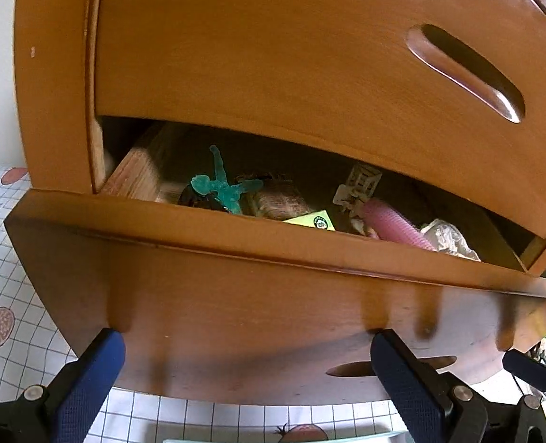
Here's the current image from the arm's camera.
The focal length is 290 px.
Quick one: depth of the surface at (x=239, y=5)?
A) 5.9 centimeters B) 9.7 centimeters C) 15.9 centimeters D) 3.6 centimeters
B
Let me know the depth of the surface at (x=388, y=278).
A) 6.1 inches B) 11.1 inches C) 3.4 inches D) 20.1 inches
C
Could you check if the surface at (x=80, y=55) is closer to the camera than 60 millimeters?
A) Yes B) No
B
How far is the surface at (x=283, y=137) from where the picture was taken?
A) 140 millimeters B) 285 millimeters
A
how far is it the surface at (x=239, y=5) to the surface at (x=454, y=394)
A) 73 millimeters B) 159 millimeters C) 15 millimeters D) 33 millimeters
B
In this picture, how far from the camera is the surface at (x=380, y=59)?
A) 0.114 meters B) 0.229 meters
A
